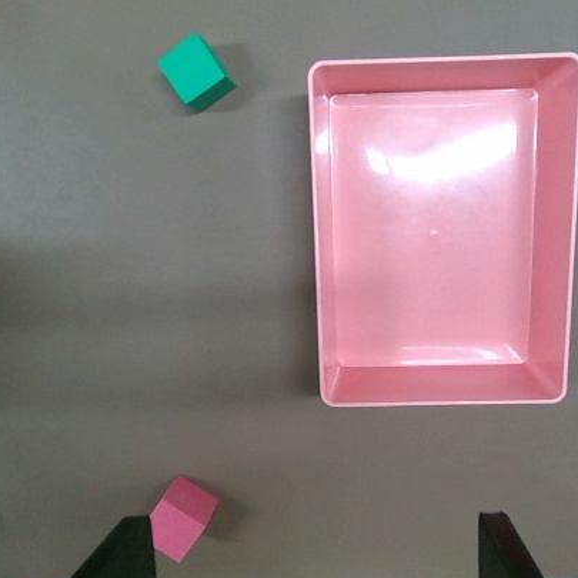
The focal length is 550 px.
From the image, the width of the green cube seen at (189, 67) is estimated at five centimetres.
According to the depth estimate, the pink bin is fifty-nine centimetres from the camera.
